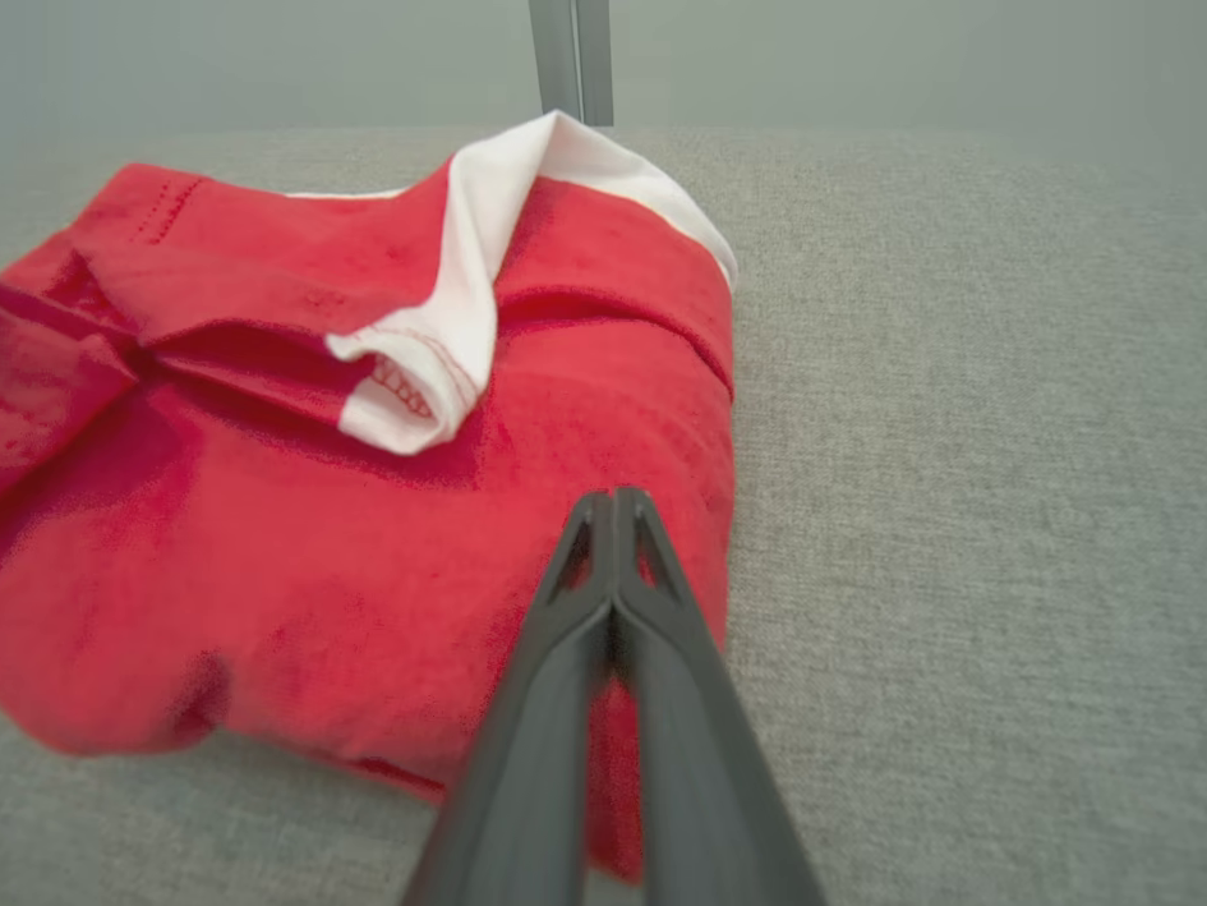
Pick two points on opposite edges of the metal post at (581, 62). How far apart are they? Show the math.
Physical span ≈ 7.2 cm
Edges: (537, 64), (611, 62)
Apparent span = √((611 - 537)² + (64 - 62)²) = 74 px
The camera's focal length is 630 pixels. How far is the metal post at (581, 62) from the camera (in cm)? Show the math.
Depth = focal length × physical span / apparent span = 630 × 7.2 / 74 = 61.3 cm
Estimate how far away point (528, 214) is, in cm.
14.6
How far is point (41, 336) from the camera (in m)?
0.099
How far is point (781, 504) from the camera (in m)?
0.144
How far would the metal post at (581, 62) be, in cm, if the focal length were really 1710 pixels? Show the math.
Depth = focal length × physical span / apparent span = 1710 × 7.2 / 74 = 166.4 cm
